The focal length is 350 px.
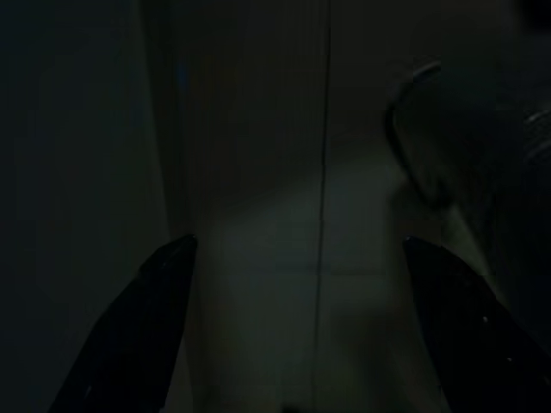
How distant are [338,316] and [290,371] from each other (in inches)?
8.23

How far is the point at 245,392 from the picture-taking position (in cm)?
88.1

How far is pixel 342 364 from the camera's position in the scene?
0.794m

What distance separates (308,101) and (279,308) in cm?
44.2

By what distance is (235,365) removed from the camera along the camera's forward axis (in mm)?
849

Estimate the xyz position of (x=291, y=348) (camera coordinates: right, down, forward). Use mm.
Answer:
(40, 325, 800)

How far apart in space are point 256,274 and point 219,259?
3.33 inches

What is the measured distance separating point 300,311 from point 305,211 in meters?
0.242

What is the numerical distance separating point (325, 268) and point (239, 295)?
0.665 feet

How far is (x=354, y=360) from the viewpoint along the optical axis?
0.781m

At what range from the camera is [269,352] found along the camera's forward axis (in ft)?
2.667

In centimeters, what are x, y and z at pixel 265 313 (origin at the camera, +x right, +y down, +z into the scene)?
(-1.9, 23.5, 77.0)

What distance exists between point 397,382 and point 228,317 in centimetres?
41.4

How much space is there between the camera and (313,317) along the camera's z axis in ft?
2.473

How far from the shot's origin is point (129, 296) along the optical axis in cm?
8.1

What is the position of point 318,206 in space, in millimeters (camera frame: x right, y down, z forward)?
(81, -4, 640)

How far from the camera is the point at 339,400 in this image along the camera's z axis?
844mm

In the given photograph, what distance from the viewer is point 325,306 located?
73.6 centimetres
